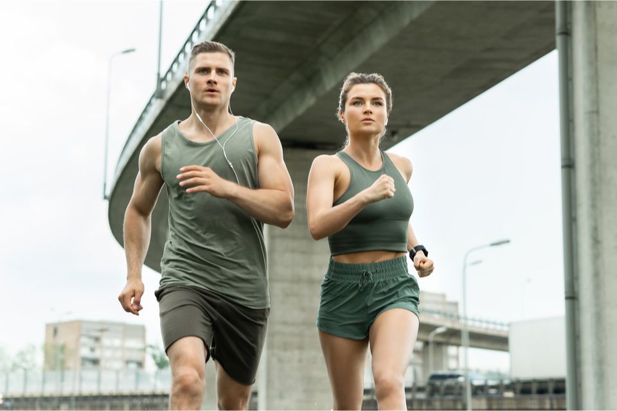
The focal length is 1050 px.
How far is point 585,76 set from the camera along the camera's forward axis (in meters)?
13.2

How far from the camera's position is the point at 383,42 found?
20.4 meters

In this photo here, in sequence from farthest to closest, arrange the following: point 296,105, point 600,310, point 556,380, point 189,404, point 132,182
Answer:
point 556,380 > point 132,182 > point 296,105 > point 600,310 > point 189,404

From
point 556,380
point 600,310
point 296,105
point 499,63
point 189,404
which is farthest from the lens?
point 556,380

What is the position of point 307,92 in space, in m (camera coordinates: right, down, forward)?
(-0.02, -2.80, 26.00)

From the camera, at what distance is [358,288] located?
5.36 m

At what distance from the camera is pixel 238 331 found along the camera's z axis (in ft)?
17.3

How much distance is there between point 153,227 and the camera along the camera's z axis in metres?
46.7

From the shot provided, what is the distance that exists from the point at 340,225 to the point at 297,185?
26779 mm

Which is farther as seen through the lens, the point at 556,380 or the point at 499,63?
the point at 556,380

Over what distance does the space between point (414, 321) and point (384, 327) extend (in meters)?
0.18

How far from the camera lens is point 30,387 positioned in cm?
7625

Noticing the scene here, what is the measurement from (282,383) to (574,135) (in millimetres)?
19024

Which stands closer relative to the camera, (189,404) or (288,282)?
(189,404)

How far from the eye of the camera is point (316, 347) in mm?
31438

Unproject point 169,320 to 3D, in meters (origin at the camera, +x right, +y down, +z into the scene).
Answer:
(-0.67, 0.55, 5.07)

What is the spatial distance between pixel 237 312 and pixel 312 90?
20.7 metres

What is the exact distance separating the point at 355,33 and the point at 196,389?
17.7 meters

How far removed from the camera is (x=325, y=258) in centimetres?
3206

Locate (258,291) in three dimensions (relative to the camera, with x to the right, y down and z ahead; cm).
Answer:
(-25, 44, 531)

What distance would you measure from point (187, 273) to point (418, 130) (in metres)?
23.4

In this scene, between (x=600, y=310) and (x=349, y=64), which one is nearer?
(x=600, y=310)

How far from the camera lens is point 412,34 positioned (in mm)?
19938
